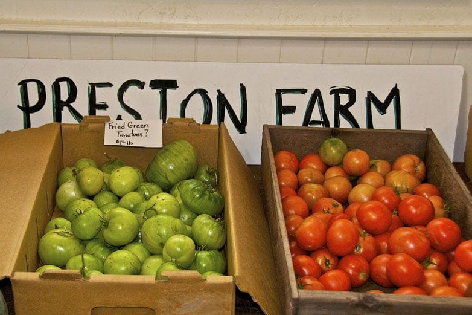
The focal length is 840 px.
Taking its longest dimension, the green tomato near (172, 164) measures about 0.1 m.
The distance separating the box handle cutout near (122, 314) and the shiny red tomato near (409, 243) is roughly 0.5 m.
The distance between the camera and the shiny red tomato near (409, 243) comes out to 1.3 m.
